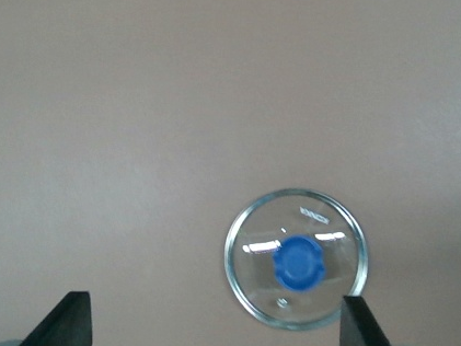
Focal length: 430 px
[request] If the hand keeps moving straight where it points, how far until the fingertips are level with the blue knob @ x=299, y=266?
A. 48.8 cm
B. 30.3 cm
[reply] B
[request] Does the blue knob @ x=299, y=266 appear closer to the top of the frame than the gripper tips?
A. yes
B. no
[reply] A
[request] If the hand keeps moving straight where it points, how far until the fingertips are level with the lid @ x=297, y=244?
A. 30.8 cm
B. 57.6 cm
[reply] A
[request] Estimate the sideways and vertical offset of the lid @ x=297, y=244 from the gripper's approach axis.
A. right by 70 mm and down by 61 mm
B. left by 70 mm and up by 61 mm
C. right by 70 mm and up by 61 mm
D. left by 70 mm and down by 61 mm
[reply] A
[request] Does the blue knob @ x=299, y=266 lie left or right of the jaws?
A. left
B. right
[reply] B
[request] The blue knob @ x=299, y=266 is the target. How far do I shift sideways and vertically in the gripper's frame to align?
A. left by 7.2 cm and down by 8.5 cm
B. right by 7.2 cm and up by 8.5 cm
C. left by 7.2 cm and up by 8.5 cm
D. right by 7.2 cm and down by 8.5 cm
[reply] D
